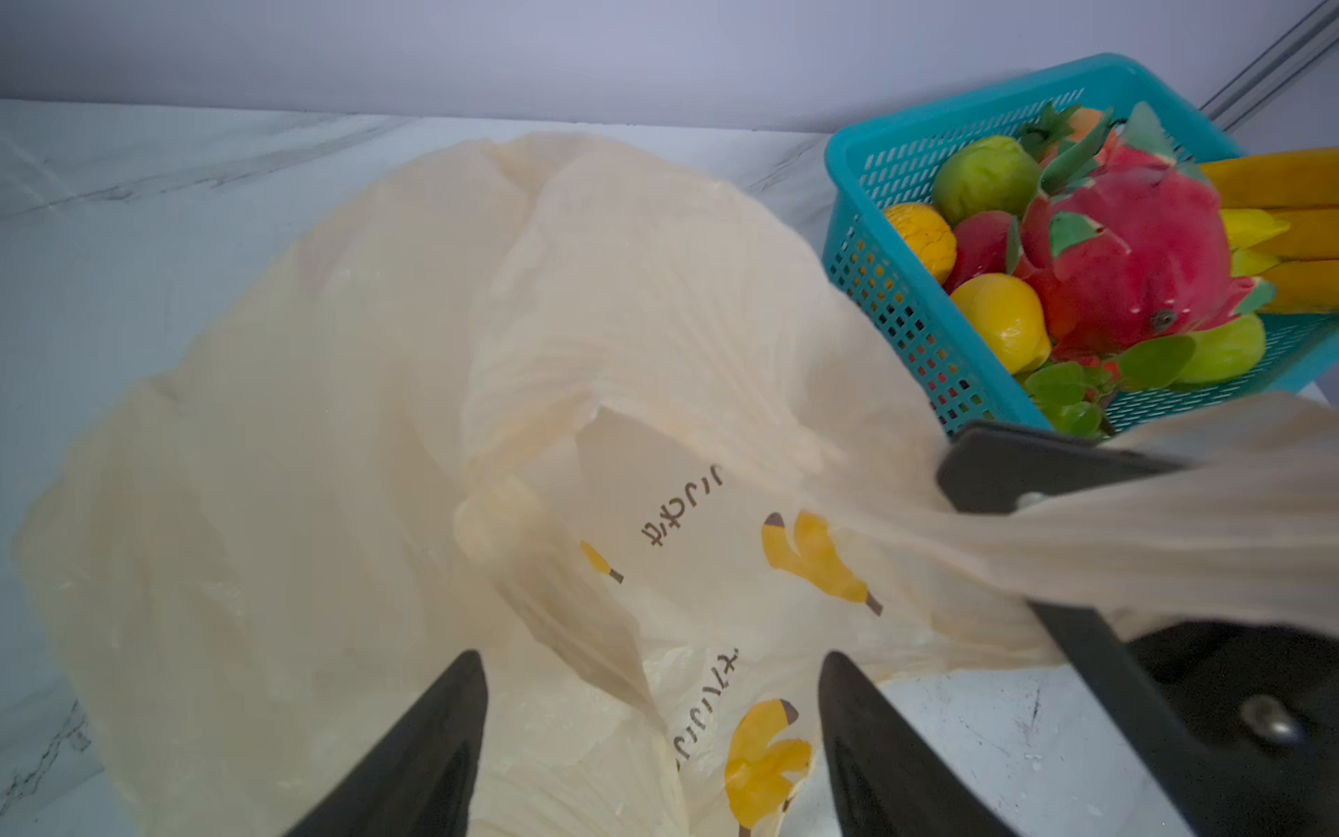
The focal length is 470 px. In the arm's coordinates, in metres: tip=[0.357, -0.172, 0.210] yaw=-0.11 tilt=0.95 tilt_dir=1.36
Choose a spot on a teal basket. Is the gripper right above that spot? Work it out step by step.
Teal basket: at (886, 155)
Where the gripper would land: (606, 677)
Gap right in the image ≈ 0.177 m
Gap up in the image ≈ 0.302 m
Image right, in the arm's axes = (cos(yaw), sin(yaw)) = (cos(-0.11), sin(-0.11)) = (0.994, -0.110)
Image up, in the arm's axes = (-sin(yaw), cos(yaw)) = (0.110, 0.994)
Move = gap right × image right + gap up × image up = 0.177 × (0.994, -0.110) + 0.302 × (0.110, 0.994) = (0.209, 0.281) m
Goal = tip + move = (0.357, -0.172) + (0.209, 0.281) = (0.566, 0.109) m
Distance to move = √(0.209² + 0.281²) = 0.350 m
Lined up (within 0.02 m)? 0.350 ≥ 0.02, so no
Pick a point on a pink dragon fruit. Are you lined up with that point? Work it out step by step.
Pink dragon fruit: at (1123, 259)
Where the gripper would land: (606, 677)
Gap right in the image ≈ 0.246 m
Gap up in the image ≈ 0.174 m
Image right, in the arm's axes = (cos(yaw), sin(yaw)) = (cos(-0.11), sin(-0.11)) = (0.994, -0.110)
Image up, in the arm's axes = (-sin(yaw), cos(yaw)) = (0.110, 0.994)
Move = gap right × image right + gap up × image up = 0.246 × (0.994, -0.110) + 0.174 × (0.110, 0.994) = (0.264, 0.146) m
Goal = tip + move = (0.357, -0.172) + (0.264, 0.146) = (0.621, -0.026) m
Distance to move = √(0.264² + 0.146²) = 0.302 m
Lined up (within 0.02 m)? 0.302 ≥ 0.02, so no
